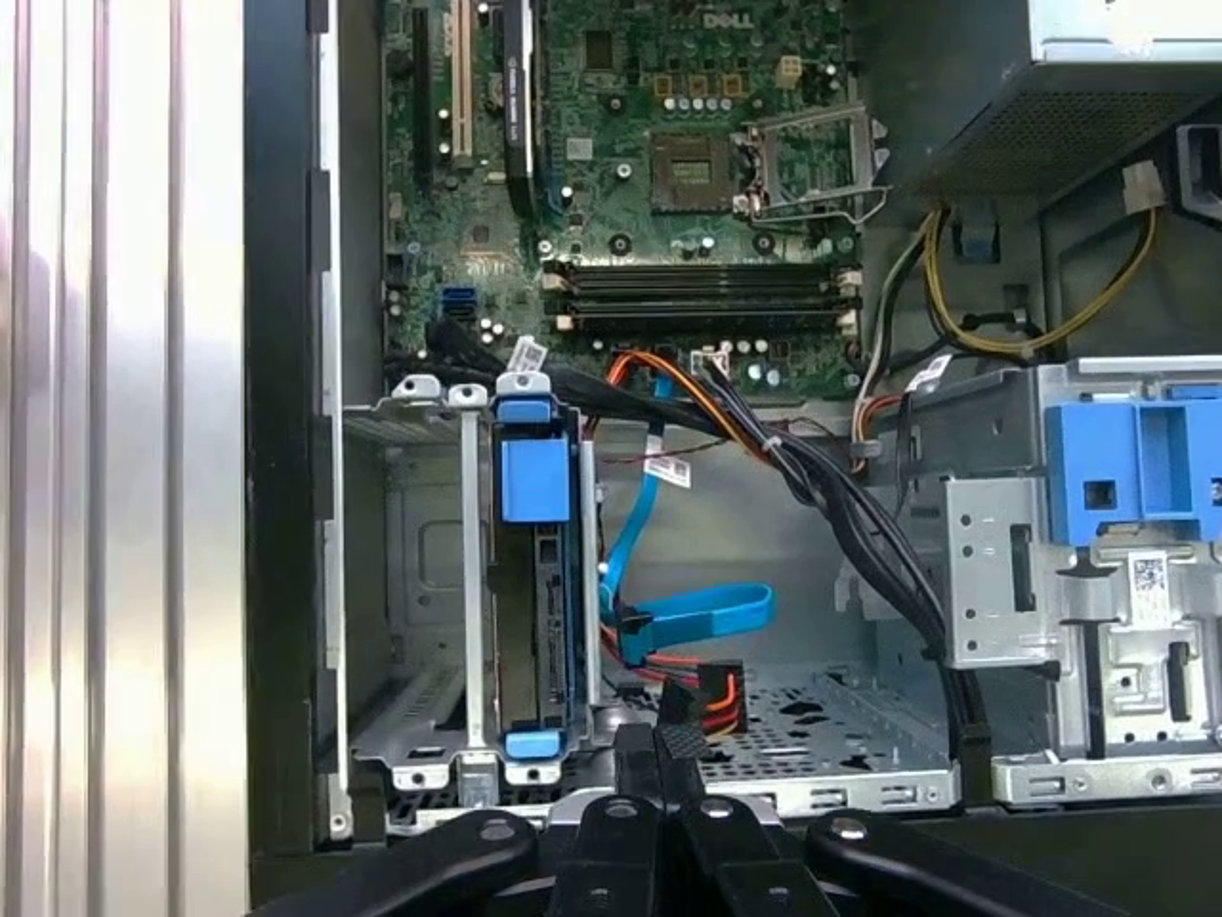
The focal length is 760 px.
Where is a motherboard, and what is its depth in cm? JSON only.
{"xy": [621, 172], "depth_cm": 39.0}
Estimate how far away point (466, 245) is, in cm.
38.6
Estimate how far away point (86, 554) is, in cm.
38.6
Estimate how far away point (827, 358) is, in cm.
39.3
